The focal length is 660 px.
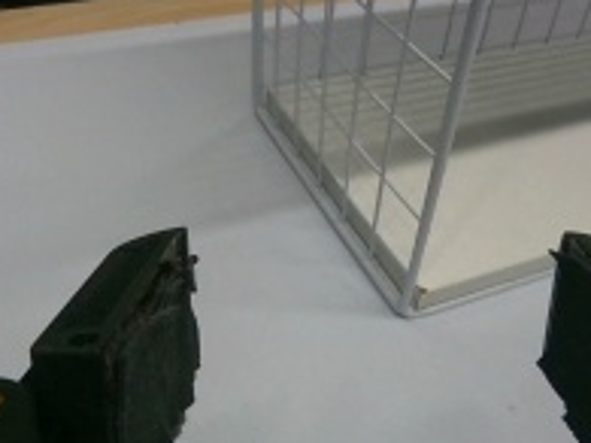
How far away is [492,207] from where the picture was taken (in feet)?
0.936

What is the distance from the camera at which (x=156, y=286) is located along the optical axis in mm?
87

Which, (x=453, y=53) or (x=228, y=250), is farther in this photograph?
(x=453, y=53)

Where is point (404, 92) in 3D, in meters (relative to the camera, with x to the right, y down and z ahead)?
(0.058, -0.068, 0.354)

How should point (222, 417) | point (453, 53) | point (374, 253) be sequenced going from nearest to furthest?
point (222, 417) < point (374, 253) < point (453, 53)

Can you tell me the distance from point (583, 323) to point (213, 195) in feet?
0.758

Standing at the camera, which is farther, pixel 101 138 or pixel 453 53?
pixel 453 53

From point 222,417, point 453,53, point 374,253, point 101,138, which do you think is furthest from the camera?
point 453,53

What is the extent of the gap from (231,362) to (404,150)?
136 mm

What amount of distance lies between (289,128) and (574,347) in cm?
24.9

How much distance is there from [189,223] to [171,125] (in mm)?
79

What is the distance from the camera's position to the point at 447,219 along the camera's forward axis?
0.277m

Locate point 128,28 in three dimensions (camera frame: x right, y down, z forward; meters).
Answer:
(-0.107, -0.123, 0.432)

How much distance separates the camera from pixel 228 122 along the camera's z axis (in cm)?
35.4

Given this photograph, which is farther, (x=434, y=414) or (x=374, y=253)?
(x=374, y=253)

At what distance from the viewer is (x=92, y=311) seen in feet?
0.255

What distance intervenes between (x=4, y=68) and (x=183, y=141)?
0.422 ft

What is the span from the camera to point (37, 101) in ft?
1.189

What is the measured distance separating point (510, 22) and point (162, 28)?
231 mm

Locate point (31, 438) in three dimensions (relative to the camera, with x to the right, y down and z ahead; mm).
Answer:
(-25, 21, 62)

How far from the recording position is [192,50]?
0.414 metres

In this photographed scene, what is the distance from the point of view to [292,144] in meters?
0.334

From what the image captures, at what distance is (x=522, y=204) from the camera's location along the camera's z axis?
0.945ft
